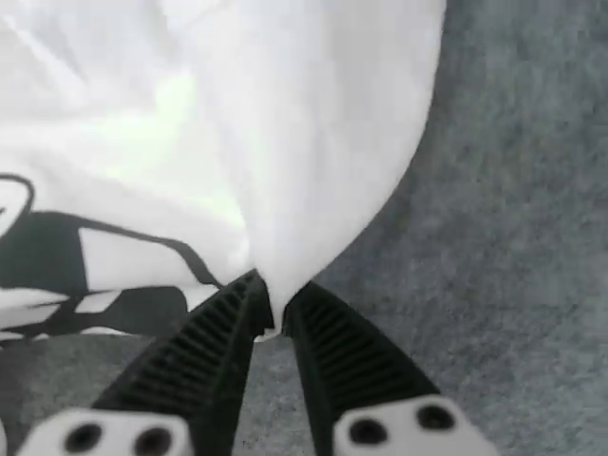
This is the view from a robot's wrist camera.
Q: What's the depth to the spot at <152, 165>?
A: The distance between the lens and the spot at <152, 165> is 146 mm.
Q: Tell me the distance between the camera and the spot at <580, 358>.
A: From the viewpoint of this photo, the spot at <580, 358> is 198 mm away.
Q: Camera-wise, the spot at <60, 164> or the spot at <455, 340>, which is closer?
A: The spot at <60, 164> and the spot at <455, 340> differ in depth, and the closer of them is the spot at <60, 164>.
Q: Range to the spot at <134, 290>?
A: The spot at <134, 290> lies at roughly 164 mm from the camera.
Q: Depth reading at the spot at <491, 331>?
A: In this image, the depth of the spot at <491, 331> is roughly 189 mm.
